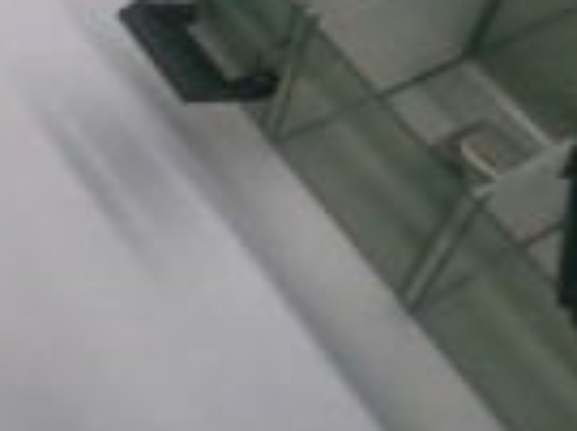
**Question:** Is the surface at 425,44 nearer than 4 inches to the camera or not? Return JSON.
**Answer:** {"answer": false}

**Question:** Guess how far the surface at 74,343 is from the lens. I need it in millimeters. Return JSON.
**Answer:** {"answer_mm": 178}

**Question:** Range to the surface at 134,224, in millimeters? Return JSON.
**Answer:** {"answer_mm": 196}

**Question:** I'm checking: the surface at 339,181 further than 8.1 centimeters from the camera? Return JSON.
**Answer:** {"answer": true}

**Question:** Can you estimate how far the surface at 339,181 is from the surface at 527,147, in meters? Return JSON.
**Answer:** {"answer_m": 0.060}

